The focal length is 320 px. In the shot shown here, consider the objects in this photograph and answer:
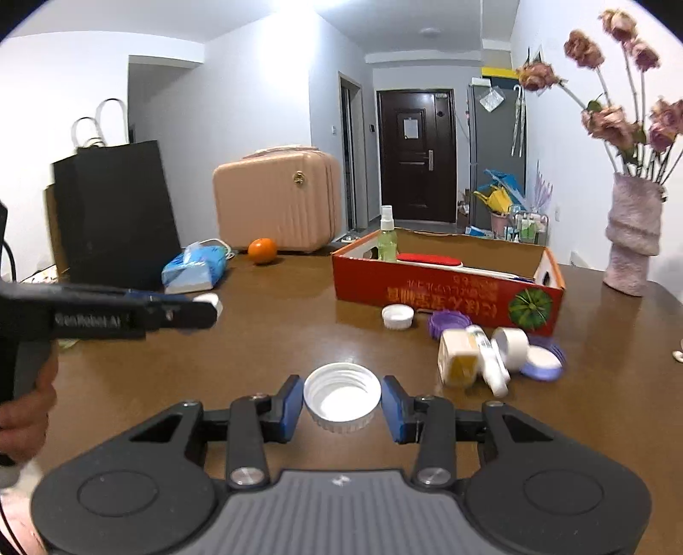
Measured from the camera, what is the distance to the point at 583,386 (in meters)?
0.259

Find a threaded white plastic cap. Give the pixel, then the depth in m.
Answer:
(342, 397), 0.137 m

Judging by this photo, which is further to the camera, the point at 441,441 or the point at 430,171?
the point at 430,171

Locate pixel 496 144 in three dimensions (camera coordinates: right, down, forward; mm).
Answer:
(1434, -1537, 2431)

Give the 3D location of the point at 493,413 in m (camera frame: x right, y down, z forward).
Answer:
(0.043, 0.030, 0.081)

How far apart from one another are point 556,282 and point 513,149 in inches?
111.24

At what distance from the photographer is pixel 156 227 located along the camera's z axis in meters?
0.573

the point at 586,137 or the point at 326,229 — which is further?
the point at 586,137

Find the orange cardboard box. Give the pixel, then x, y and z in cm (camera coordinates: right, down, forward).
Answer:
(448, 294), at (13.5, -1.7, 39.2)

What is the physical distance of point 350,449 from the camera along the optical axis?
23.2cm

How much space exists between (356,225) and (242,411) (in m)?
4.187

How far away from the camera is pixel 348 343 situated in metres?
0.374

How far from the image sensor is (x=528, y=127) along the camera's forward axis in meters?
2.119

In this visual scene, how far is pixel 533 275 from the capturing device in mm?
513

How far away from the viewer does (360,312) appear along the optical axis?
44.3 cm

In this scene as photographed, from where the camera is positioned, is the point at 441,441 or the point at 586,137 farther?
the point at 586,137

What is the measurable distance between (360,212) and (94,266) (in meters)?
3.979

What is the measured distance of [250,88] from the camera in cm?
252.1

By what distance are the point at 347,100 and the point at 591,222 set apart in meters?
3.466
